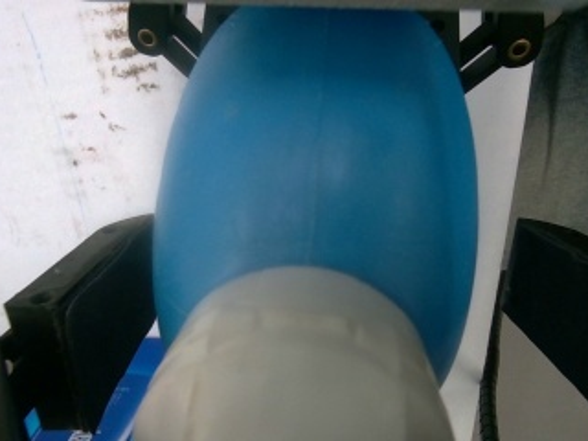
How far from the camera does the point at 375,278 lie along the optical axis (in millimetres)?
68

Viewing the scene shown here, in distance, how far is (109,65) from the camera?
24.9cm

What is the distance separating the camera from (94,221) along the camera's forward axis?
0.959 ft

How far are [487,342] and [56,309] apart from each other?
31.7cm

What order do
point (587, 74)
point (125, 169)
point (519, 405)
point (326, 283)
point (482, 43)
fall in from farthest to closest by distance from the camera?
point (519, 405) > point (587, 74) > point (125, 169) > point (482, 43) > point (326, 283)

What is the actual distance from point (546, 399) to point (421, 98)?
1415 millimetres

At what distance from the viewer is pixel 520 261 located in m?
0.088

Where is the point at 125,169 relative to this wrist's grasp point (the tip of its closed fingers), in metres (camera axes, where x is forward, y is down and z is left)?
(0.161, -0.042, 0.125)

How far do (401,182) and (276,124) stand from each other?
0.91 inches

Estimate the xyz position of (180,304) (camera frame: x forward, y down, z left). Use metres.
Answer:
(0.072, 0.015, 0.020)

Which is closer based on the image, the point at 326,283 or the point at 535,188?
the point at 326,283

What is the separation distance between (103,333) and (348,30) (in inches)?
2.83

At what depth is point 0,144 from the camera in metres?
0.276

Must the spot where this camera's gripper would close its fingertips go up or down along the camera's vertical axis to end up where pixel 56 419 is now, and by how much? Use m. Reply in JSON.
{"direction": "down", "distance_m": 0.028}

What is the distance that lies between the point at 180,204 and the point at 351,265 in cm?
3.2

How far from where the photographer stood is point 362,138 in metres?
0.066

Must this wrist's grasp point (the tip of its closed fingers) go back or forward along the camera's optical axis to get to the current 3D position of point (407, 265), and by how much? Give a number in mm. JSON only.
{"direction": "back", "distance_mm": 44}

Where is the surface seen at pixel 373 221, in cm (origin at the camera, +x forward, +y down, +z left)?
(6.7, 0.0, -1.3)

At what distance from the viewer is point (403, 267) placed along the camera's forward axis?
2.72 inches

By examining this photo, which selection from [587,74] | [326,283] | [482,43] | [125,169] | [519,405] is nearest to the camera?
[326,283]

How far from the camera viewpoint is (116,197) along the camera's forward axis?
284mm

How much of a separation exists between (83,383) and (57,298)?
0.66 inches

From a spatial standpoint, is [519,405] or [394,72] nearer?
[394,72]

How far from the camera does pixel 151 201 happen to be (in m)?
0.282

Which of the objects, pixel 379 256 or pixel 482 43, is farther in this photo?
pixel 482 43

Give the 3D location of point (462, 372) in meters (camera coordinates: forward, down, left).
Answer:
(0.316, 0.120, -0.134)

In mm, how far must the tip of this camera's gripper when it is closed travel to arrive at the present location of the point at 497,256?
209
